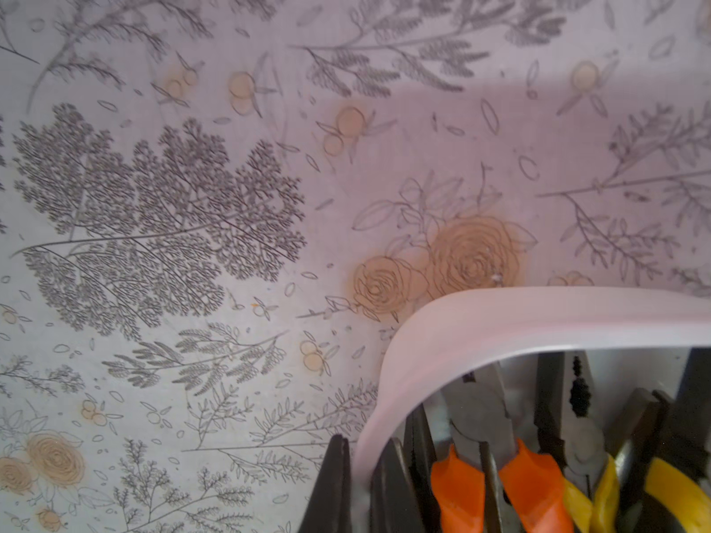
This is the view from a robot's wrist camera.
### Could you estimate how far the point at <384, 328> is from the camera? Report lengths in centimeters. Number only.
14.3

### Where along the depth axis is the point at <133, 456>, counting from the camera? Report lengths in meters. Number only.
0.189

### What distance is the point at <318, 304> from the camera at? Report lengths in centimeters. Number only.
14.5

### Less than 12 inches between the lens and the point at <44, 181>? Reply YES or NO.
YES

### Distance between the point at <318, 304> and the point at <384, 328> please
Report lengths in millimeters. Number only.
34

